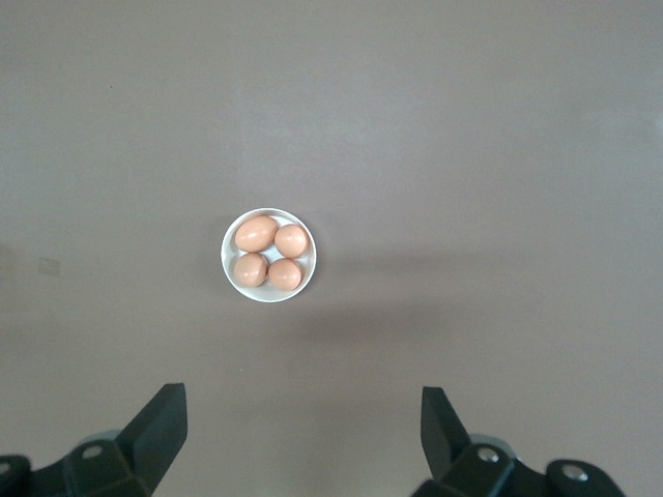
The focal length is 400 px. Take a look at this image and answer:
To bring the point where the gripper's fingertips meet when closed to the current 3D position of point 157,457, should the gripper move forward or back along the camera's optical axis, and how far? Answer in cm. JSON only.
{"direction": "back", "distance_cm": 3.7}

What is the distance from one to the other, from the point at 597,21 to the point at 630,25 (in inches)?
1.62

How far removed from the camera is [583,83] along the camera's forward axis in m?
0.508

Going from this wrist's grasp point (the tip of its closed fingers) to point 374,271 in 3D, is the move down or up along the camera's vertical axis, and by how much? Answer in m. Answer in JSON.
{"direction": "up", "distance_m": 0.030}

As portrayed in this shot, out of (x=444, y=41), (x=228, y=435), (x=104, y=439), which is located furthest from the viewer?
(x=228, y=435)

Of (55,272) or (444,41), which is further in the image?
(55,272)

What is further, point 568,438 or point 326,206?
point 568,438

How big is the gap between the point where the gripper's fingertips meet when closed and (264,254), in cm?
37.5

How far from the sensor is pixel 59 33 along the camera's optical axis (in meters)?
0.511

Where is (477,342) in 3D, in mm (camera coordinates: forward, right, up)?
(558, 199, -129)

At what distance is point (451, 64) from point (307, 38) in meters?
0.186

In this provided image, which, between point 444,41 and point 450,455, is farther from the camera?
point 444,41

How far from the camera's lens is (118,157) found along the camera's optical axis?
532mm

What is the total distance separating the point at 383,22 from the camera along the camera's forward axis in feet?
1.650

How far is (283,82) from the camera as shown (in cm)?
51.5

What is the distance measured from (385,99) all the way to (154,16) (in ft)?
1.029

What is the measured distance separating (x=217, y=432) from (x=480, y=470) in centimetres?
56.9

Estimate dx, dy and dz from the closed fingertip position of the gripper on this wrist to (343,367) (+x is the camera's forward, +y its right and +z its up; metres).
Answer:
(0.403, 0.024, -0.106)

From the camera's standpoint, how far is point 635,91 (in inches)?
20.02

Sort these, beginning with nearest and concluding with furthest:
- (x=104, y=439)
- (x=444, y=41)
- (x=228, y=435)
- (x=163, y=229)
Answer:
(x=104, y=439) < (x=444, y=41) < (x=163, y=229) < (x=228, y=435)

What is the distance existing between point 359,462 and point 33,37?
727mm

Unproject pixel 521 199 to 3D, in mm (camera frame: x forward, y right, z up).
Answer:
(530, 249, 68)

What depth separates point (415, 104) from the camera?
1.693 ft

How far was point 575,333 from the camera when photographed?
55.3 cm

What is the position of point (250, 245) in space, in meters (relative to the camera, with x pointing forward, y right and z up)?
(0.503, -0.105, 0.005)

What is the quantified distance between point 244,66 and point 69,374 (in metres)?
0.499

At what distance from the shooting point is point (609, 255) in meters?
0.538
